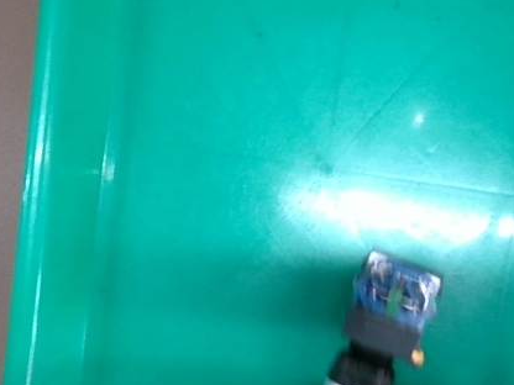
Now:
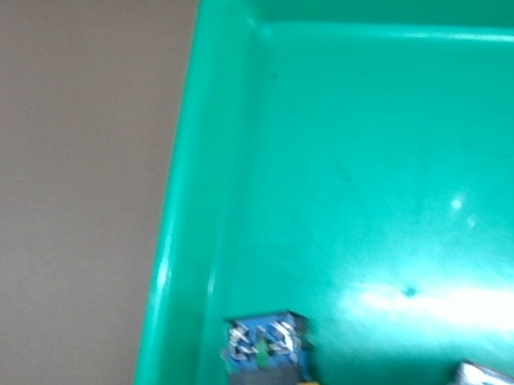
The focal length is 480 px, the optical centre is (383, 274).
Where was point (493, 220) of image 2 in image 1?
[419, 92]
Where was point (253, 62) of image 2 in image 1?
out of view
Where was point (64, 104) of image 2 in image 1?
out of view
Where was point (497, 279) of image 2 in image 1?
[419, 158]
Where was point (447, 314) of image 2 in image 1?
[365, 192]
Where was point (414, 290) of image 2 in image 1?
[332, 167]
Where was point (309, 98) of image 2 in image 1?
out of view
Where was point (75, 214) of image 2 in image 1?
out of view
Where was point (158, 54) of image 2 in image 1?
out of view
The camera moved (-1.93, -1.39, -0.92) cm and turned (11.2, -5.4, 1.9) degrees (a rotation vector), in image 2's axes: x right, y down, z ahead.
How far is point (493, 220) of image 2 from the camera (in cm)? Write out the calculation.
In image 1: (419, 92)
Lens distortion: small
Corrected for the turn = (419, 92) rotated by (-11.2, 5.4, -1.9) degrees = (458, 190)
Disparity in x = 458 - 493 = -35 px
Pixels from centre = 458 - 383 = 75 px
Depth = (focal length · move right - pixels from centre · move ahead) / disparity = (480 · (-1.93) - 75 · (-0.92)) / (-35) = (-926.4 - (-69)) / (-35) = -857.4 / (-35) = 24.5 cm
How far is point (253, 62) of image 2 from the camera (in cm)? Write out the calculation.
In image 1: out of view, so can't triangulate
Depth ≈ 27.0 cm
